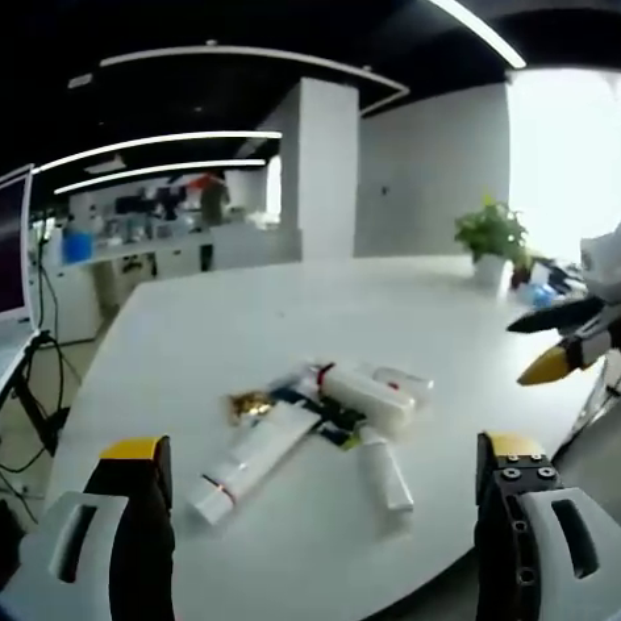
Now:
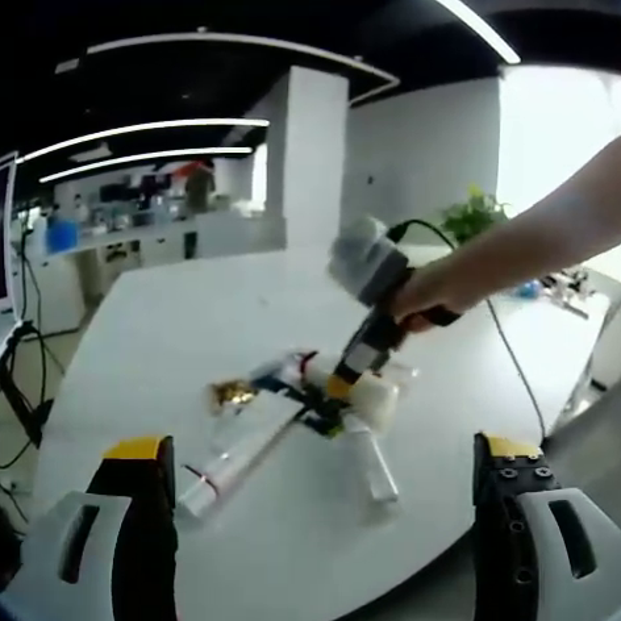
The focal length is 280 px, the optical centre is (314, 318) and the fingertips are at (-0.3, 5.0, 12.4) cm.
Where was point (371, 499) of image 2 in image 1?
[387, 509]
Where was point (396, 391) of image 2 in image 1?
[412, 402]
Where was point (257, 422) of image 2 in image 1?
[274, 434]
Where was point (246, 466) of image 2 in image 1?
[263, 476]
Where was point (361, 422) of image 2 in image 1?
[377, 434]
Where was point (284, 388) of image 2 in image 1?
[302, 400]
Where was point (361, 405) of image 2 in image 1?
[377, 417]
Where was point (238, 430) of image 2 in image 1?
[256, 441]
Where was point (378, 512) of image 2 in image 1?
[394, 522]
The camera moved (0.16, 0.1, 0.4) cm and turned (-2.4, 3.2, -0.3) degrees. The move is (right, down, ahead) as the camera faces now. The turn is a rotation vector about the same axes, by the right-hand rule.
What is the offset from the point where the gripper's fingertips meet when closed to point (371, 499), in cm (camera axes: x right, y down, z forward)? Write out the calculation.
Same point in image 1: (387, 509)
Lens distortion: too large to triangulate
Depth ≈ 20.0 cm
Right of the camera ≈ 4.9 cm
Down from the camera ≈ 15.5 cm
Offset = (right, down, depth) - fingertips = (4.9, 15.5, 20.0) - (-0.3, 5.0, 12.4) = (5.2, 10.5, 7.6) cm
Between the fingers? no
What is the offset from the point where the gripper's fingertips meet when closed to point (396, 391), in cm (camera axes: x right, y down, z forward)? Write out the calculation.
Same point in image 1: (412, 402)
Lens distortion: small
Without the rotation = (412, 402) rotated by (2.4, -3.2, 0.3) degrees = (393, 388)
Parallax in x = 393 - 396 = -3 px, too small to triangulate
Depth ≈ 31.9 cm
Right of the camera ≈ 9.8 cm
Down from the camera ≈ 8.7 cm
Offset = (right, down, depth) - fingertips = (9.8, 8.7, 31.9) - (-0.3, 5.0, 12.4) = (10.1, 3.7, 19.5) cm
Between the fingers? no
